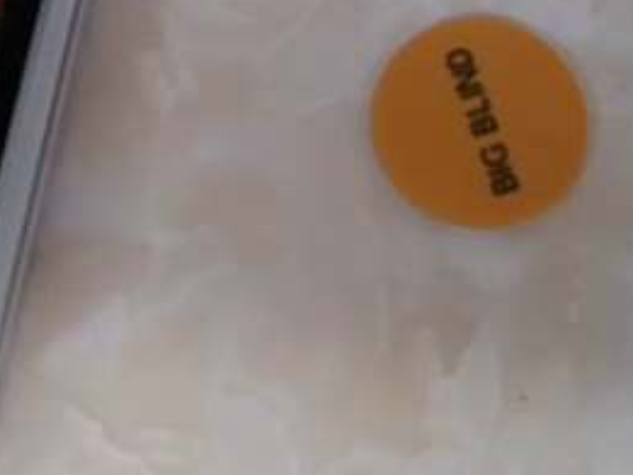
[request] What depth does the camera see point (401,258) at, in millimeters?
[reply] 273
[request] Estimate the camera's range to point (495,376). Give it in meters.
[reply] 0.270
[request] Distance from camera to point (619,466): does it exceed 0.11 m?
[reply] Yep
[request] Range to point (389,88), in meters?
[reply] 0.280
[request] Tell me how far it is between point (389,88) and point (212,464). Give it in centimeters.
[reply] 9.2
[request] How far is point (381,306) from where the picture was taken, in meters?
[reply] 0.271
